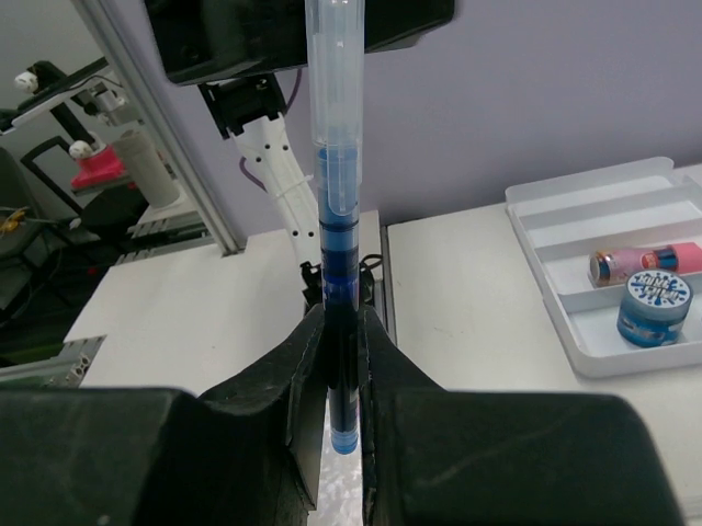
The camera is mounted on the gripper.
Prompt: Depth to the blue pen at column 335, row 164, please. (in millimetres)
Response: 89 mm.

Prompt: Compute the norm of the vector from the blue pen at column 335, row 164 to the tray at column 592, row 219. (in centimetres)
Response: 70.0 cm.

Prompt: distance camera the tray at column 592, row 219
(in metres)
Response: 0.679 m.

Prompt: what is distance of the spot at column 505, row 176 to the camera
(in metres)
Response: 0.787 m.

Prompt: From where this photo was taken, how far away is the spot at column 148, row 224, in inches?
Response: 41.1 in.

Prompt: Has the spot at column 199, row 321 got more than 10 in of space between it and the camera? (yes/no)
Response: Yes.

